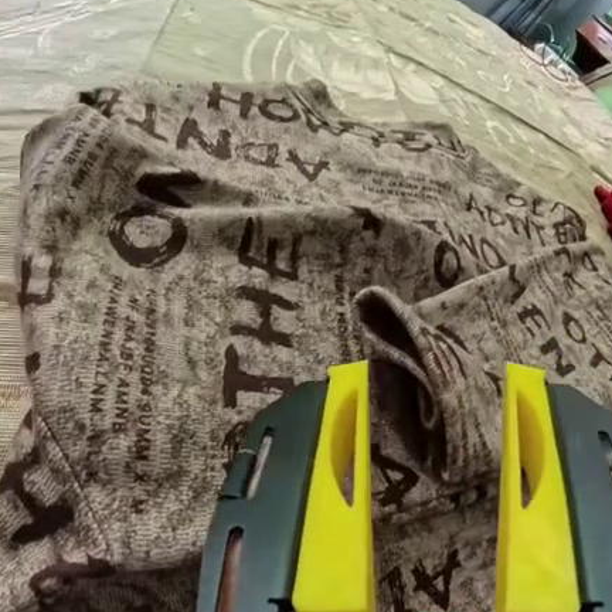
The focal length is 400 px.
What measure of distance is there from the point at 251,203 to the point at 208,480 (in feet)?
0.530

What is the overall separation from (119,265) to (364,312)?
0.126m

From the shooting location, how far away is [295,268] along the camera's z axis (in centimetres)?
23.2

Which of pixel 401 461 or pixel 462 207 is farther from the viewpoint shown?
pixel 462 207

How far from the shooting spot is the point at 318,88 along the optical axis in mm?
346

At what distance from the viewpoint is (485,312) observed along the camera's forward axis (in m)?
0.272

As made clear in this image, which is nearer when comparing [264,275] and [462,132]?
[264,275]

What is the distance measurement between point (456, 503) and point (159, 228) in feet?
0.698

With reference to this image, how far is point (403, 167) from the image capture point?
337mm

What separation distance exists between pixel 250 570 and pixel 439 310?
0.720ft

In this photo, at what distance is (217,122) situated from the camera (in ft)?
0.936

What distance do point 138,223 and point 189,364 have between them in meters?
0.082

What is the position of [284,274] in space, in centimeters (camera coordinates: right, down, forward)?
(-1.2, -1.8, 22.7)

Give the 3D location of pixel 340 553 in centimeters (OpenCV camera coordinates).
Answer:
(0.4, 4.5, 6.5)

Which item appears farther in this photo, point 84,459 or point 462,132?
point 462,132

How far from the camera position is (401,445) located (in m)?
0.193

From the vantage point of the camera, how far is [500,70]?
0.827 metres

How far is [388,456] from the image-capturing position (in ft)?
0.612

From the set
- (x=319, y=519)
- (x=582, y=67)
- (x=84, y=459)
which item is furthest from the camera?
(x=582, y=67)

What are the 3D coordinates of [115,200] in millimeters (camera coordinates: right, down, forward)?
(-99, -55, 198)

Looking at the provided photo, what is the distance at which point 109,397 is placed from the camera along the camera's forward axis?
0.142 meters

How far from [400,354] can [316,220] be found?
93 mm

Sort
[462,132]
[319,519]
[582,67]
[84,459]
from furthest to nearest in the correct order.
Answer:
[582,67] → [462,132] → [84,459] → [319,519]
